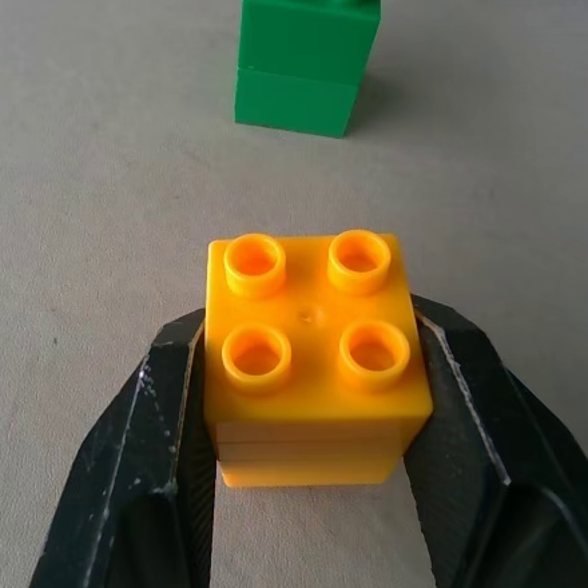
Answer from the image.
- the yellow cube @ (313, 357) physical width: 3.1cm
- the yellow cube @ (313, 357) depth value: 7.8cm
